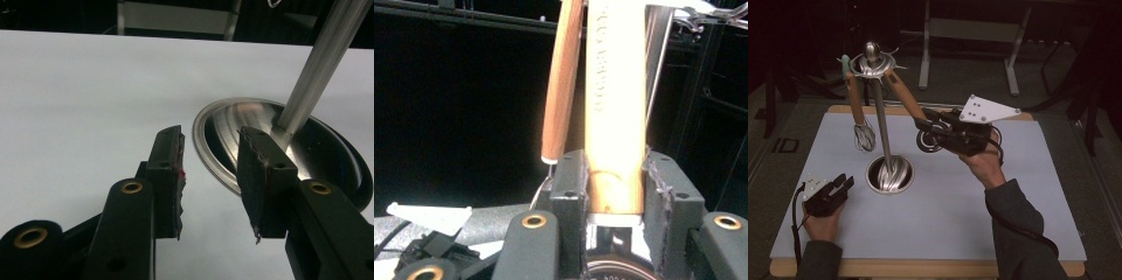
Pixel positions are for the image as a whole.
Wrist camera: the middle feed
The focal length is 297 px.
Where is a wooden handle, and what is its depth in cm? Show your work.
Location: (561, 82)
Edges: (548, 79), (573, 83)
Span in the image = sqrt((573 - 548)^2 + (83 - 79)^2) = 25 px
True span: about 1.8 cm
Distance = focal length * true span / span in the image = 297 * 1.8 / 25 = 21.4 cm
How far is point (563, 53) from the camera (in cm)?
19.2
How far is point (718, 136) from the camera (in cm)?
140.0
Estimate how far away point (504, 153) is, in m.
1.295
